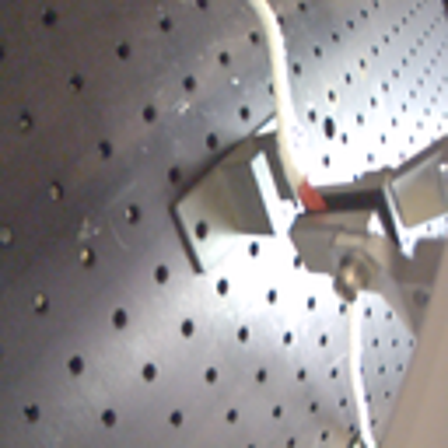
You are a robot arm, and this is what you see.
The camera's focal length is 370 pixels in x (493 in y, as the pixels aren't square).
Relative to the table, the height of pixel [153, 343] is 0 centimeters.
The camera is 15 centimeters above the table.
